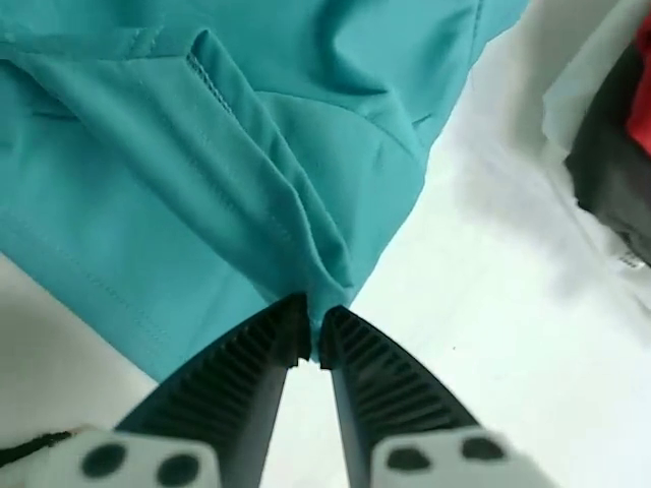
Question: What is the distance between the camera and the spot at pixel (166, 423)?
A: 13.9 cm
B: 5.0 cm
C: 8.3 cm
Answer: C

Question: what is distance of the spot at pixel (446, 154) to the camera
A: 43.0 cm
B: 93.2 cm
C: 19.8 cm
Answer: C

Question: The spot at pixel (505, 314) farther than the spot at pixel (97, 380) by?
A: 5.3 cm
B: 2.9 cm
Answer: B

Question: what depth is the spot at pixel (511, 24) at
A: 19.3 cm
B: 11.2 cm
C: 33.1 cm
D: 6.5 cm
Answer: A

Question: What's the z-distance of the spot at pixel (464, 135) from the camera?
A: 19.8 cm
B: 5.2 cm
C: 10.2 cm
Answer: A

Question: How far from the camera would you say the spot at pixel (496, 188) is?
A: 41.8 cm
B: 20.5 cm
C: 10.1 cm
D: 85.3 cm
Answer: B

